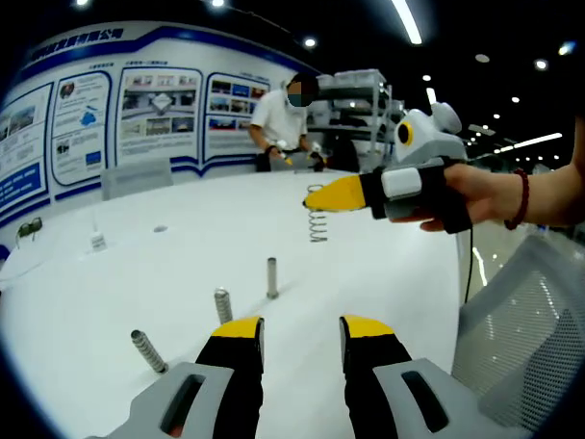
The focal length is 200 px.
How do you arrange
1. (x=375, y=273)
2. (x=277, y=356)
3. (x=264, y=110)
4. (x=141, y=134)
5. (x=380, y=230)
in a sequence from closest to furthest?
(x=277, y=356) → (x=375, y=273) → (x=380, y=230) → (x=264, y=110) → (x=141, y=134)

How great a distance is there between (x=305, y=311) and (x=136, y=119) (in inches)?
86.95

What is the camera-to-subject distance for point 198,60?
1.58 metres

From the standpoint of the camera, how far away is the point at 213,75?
180.3 cm

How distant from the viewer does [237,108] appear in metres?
2.21

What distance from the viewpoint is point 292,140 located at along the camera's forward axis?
1544 mm

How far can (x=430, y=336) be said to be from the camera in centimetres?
17.8

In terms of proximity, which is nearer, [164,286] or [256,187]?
[164,286]

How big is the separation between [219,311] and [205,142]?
233.0 cm

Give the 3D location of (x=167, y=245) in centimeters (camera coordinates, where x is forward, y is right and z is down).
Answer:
(36.3, -25.8, 5.4)

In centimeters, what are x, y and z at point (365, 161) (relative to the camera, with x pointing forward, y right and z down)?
(228.2, 87.3, -70.6)

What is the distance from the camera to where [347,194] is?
15.7 cm

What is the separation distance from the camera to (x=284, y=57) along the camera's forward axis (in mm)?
2401

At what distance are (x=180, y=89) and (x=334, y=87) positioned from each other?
1818 millimetres

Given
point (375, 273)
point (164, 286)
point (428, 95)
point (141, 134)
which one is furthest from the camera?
point (428, 95)

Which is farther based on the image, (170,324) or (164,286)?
(164,286)

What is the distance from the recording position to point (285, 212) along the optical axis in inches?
23.49

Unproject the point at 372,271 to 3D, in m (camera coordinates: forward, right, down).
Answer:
(0.326, 0.139, 0.089)

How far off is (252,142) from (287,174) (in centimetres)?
150.9

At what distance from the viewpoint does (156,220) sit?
48.1cm

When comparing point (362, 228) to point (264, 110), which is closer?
point (362, 228)

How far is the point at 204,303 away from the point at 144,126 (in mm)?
2108

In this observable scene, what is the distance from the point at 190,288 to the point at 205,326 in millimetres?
79
